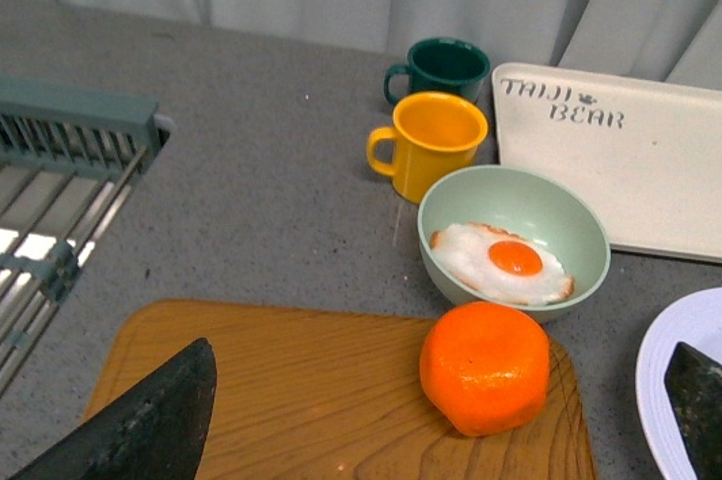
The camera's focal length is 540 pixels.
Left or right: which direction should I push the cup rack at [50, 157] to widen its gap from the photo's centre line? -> left
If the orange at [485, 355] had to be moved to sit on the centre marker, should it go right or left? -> left
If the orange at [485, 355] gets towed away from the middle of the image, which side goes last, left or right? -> left
